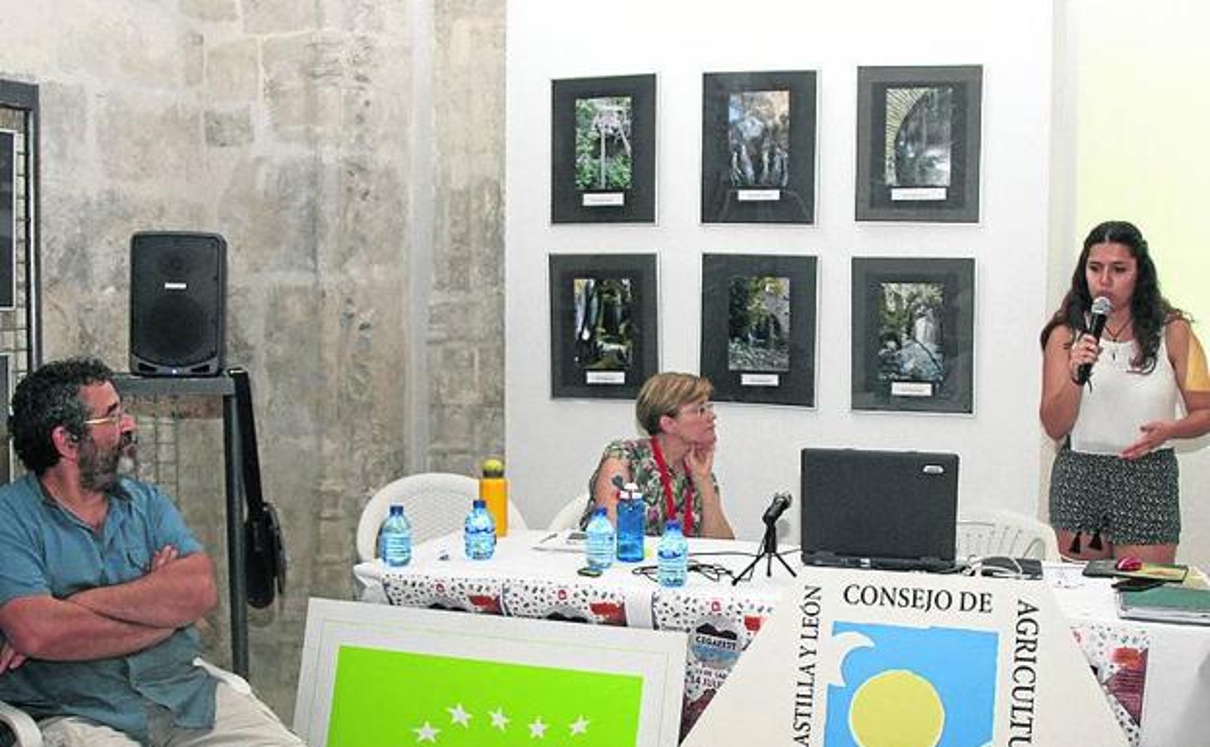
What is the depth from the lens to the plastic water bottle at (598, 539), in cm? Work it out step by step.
Opposite edges: (600, 507), (601, 573)
Real size across the line of sight ~ 16.6 cm
Apparent size = sqrt((601 - 600)**2 + (573 - 507)**2) = 66 px
Focal length ~ 1470 px
Distance = focal length * real size / apparent size = 1470 * 16.6 / 66 = 369.7 cm
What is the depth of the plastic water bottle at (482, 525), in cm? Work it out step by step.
Opposite edges: (480, 498), (479, 560)
Real size across the line of sight ~ 16.3 cm
Apparent size = sqrt((480 - 479)**2 + (560 - 498)**2) = 62 px
Distance = focal length * real size / apparent size = 1470 * 16.3 / 62 = 386.5 cm
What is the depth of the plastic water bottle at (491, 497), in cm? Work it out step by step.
Opposite edges: (498, 458), (498, 537)
Real size across the line of sight ~ 22.4 cm
Apparent size = 537 - 458 = 79 px
Distance = focal length * real size / apparent size = 1470 * 22.4 / 79 = 416.8 cm
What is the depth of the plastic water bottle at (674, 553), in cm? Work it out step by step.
Opposite edges: (673, 520), (672, 587)
Real size across the line of sight ~ 16.3 cm
Apparent size = sqrt((673 - 672)**2 + (587 - 520)**2) = 67 px
Distance = focal length * real size / apparent size = 1470 * 16.3 / 67 = 357.6 cm
